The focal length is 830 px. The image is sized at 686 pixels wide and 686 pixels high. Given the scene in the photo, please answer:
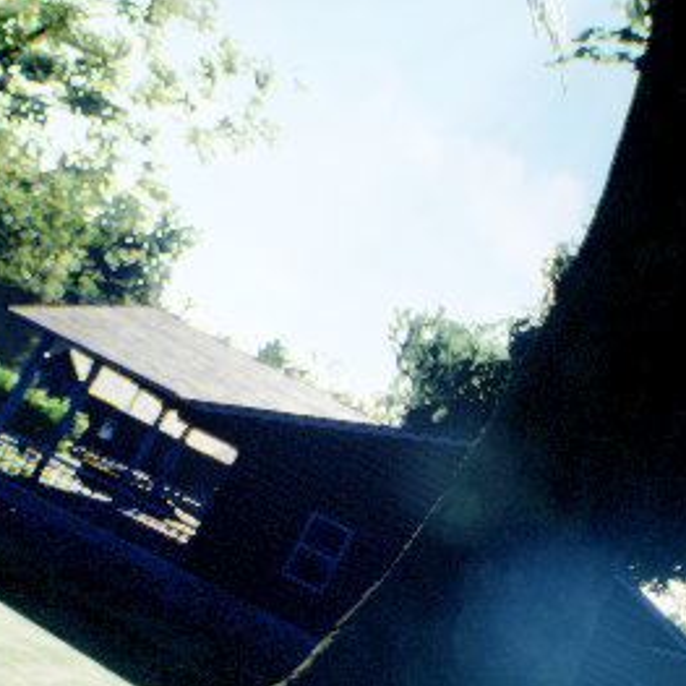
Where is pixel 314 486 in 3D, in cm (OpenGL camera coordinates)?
(-59, -326, -1894)

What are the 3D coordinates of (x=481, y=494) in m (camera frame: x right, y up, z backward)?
(1.49, -1.62, -8.82)

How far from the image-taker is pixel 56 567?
1862 cm

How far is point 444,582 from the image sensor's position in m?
8.48

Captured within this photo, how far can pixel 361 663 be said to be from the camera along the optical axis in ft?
26.8

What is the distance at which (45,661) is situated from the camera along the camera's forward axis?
1157 cm

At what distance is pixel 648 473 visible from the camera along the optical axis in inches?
358

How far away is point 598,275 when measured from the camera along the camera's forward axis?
9.74 meters

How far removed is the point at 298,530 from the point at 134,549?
11.6ft

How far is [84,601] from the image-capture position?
16491 mm

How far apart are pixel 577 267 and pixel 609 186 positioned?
3.86 ft

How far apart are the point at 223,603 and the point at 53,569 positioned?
3.43 m

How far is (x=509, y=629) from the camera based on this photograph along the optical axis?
8278mm

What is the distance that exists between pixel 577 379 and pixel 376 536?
10.3 m

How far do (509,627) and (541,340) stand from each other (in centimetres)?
337

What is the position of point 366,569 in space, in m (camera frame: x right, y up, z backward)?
(0.51, -5.04, -18.24)

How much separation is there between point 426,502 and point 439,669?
34.0ft

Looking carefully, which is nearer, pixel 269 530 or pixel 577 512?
pixel 577 512

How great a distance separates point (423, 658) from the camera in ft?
27.0
